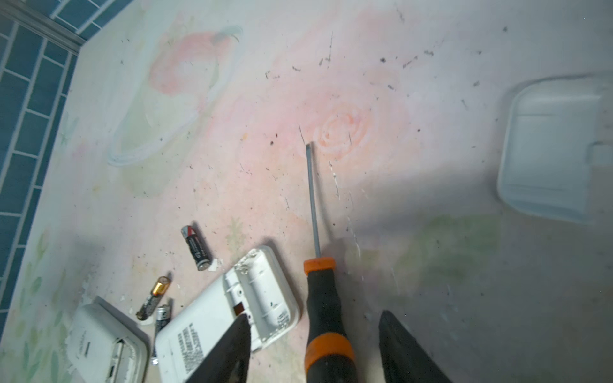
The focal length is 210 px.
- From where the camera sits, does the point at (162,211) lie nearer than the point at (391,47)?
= nope
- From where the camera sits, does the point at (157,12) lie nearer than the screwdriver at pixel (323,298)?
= nope
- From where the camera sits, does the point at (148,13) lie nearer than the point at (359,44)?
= nope
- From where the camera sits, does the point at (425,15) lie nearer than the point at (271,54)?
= yep
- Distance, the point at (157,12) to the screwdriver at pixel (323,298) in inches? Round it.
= 18
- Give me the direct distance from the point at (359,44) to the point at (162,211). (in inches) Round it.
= 9
